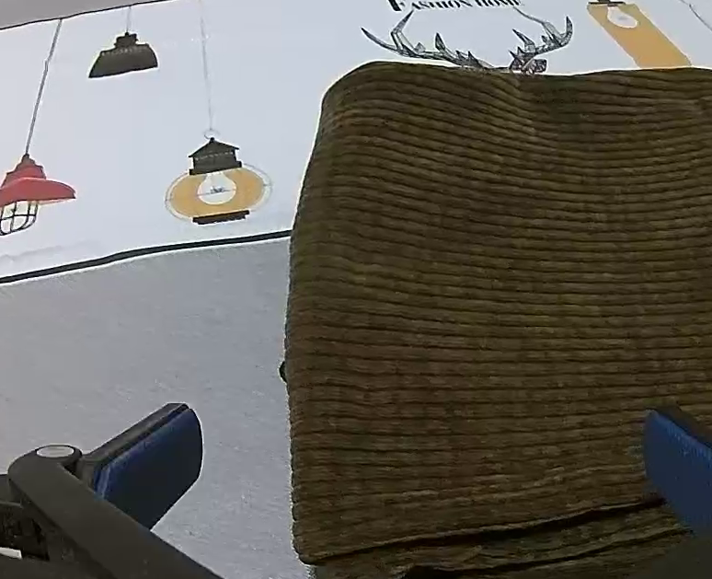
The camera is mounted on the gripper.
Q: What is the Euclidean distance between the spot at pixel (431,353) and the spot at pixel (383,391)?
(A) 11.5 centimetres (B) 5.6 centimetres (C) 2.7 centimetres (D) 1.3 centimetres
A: C
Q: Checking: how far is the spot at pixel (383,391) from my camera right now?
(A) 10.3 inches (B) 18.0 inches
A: A
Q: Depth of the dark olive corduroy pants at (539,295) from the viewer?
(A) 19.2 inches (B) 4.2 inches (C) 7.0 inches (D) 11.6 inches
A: D
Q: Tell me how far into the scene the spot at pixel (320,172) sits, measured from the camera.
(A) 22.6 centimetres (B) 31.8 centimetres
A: B
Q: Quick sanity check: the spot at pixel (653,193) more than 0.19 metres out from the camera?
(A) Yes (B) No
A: A
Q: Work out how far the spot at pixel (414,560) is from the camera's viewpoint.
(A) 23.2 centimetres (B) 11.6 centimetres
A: A
